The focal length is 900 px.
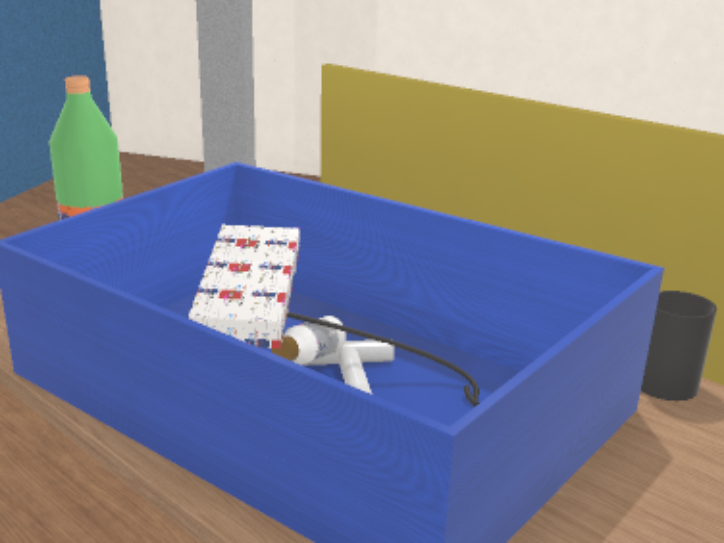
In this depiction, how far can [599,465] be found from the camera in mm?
928

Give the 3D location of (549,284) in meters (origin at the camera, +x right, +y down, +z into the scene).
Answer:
(0.205, 0.015, 1.033)

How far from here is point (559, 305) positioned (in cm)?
103.3

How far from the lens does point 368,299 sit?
120.0 centimetres

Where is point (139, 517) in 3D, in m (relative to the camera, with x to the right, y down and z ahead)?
(-0.493, 0.546, 1.939)

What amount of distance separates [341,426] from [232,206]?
2.034 feet

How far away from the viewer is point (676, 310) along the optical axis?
3.531ft

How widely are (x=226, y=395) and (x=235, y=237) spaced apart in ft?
1.007

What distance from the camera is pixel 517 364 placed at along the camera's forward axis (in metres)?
1.091

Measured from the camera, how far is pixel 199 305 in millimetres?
931

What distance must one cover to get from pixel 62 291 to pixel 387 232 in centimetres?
41.7

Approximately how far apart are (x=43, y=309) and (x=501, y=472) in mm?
523

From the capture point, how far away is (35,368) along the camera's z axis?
39.93 inches

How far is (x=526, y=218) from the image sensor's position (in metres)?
1.523
